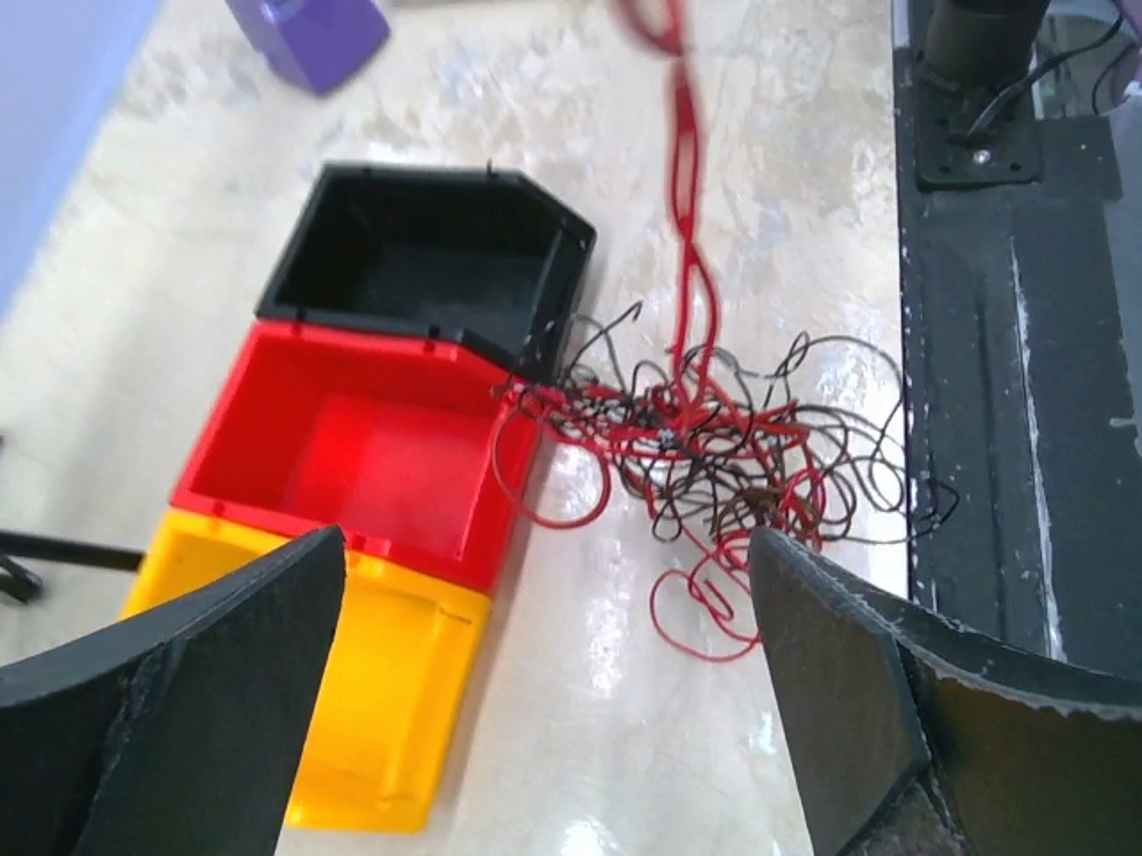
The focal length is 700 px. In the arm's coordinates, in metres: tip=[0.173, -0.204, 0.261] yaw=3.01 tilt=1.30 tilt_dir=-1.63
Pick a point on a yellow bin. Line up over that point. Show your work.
Yellow bin: pixel (386, 632)
Going straight down, the gripper lands at: (673, 677)
Gap right in the picture: about -0.165 m
Gap up in the picture: about 0.030 m
Picture right, in the arm's axes = (cos(yaw), sin(yaw)) = (cos(3.01), sin(3.01)) = (-0.991, 0.131)
Picture up, in the arm's axes = (-sin(yaw), cos(yaw)) = (-0.131, -0.991)
Move = gap right * picture right + gap up * picture up = -0.165 * (-0.991, 0.131) + 0.030 * (-0.131, -0.991) = (0.160, -0.051) m
Target = tip + move = (0.173, -0.204) + (0.160, -0.051) = (0.333, -0.255) m
Length of the move = sqrt(0.160^2 + (-0.051)^2) = 0.168 m
Already lined up (within 0.02 m)? 0.168 >= 0.02, so no
